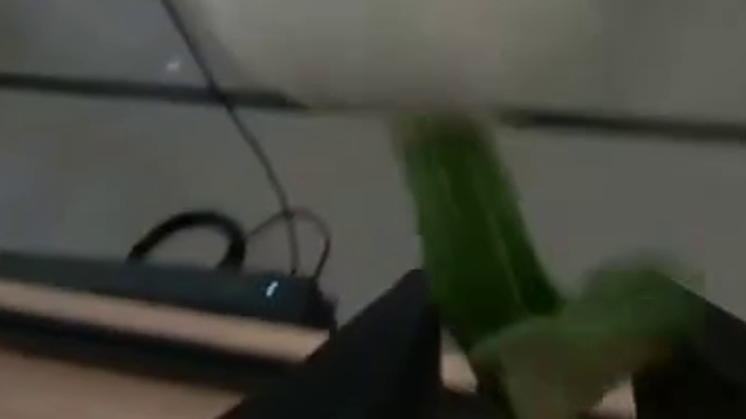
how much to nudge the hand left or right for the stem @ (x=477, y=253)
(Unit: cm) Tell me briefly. My estimate is 1.0 centimeters to the left.
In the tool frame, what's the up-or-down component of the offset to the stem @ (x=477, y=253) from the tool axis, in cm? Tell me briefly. That's 1.8 centimeters up, gripper frame.
